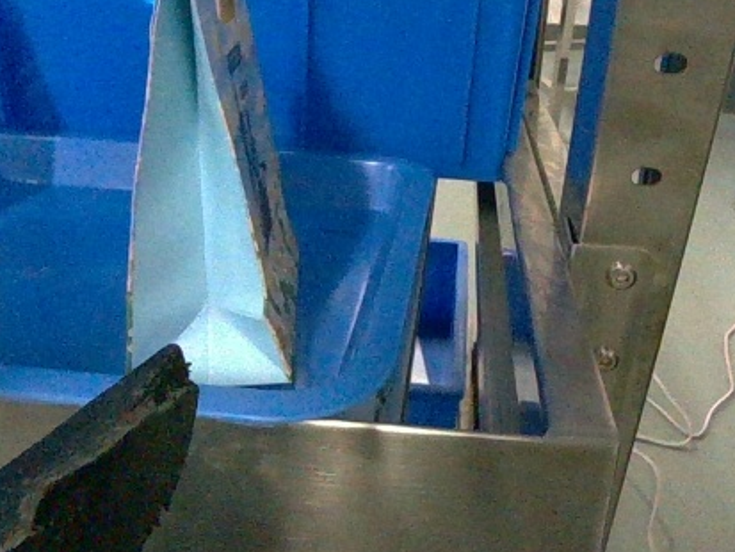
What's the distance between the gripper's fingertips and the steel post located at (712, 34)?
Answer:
~0.213 m
